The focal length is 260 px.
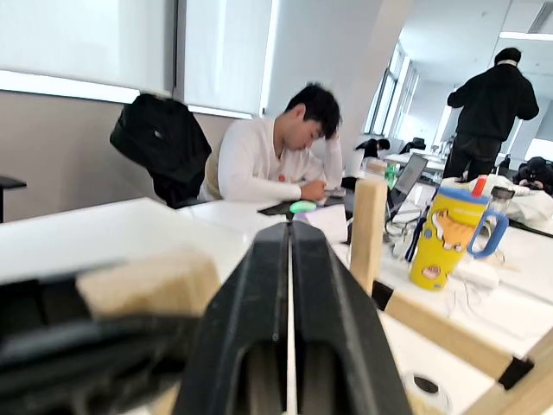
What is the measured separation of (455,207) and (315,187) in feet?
1.925

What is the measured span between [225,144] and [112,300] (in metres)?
0.931

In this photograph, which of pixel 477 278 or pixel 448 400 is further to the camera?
pixel 477 278

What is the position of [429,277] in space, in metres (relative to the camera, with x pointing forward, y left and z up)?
(0.532, -0.299, -0.118)

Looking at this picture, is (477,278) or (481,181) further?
(477,278)

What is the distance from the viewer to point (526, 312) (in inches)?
20.29

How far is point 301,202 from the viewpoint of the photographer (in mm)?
888

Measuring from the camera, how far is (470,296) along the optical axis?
1.775ft

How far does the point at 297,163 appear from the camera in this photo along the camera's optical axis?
1.243 metres

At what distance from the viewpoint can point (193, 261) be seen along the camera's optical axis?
11.8 cm

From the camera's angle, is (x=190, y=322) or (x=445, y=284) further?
(x=445, y=284)

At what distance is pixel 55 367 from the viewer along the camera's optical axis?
0.072 metres

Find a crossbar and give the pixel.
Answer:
[445, 332]

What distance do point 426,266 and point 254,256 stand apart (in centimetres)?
55.3

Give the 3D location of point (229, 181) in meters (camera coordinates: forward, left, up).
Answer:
(0.846, 0.167, 0.125)

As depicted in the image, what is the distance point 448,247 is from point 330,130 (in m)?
0.695

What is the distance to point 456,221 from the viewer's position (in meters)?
0.480

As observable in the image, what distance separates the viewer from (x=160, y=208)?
27.93 inches
